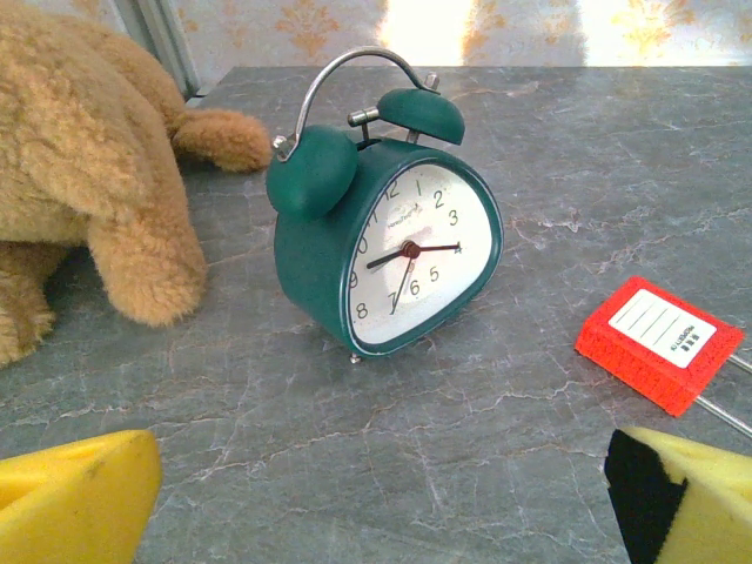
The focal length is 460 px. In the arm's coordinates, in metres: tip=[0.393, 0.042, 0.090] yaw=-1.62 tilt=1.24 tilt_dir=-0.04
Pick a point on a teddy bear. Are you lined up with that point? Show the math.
Teddy bear: pixel (98, 126)
Going straight down, the gripper lands at: (388, 561)
Error right in the image ~ -0.105 m
Error up in the image ~ 0.123 m
Image right, in the arm's axes = (cos(yaw), sin(yaw)) = (cos(-1.62), sin(-1.62)) = (-0.049, -0.999)
Image up, in the arm's axes = (-sin(yaw), cos(yaw)) = (0.999, -0.049)
Move = error right * image right + error up * image up = -0.105 * (-0.049, -0.999) + 0.123 * (0.999, -0.049) = (0.128, 0.099) m
Goal = tip + move = (0.393, 0.042) + (0.128, 0.099) = (0.521, 0.141) m
Length of the move = sqrt(0.128**2 + 0.099**2) = 0.162 m
Lined up (within 0.02 m)? 0.162 >= 0.02, so no
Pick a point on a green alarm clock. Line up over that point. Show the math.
Green alarm clock: pixel (390, 232)
Going straight down, the gripper lands at: (388, 561)
Error right in the image ~ 0.005 m
Error up in the image ~ 0.096 m
Image right, in the arm's axes = (cos(yaw), sin(yaw)) = (cos(-1.62), sin(-1.62)) = (-0.049, -0.999)
Image up, in the arm's axes = (-sin(yaw), cos(yaw)) = (0.999, -0.049)
Move = error right * image right + error up * image up = 0.005 * (-0.049, -0.999) + 0.096 * (0.999, -0.049) = (0.096, -0.010) m
Goal = tip + move = (0.393, 0.042) + (0.096, -0.010) = (0.489, 0.032) m
Length of the move = sqrt(0.096**2 + (-0.010)**2) = 0.097 m
Already lined up (within 0.02 m)? 0.097 >= 0.02, so no
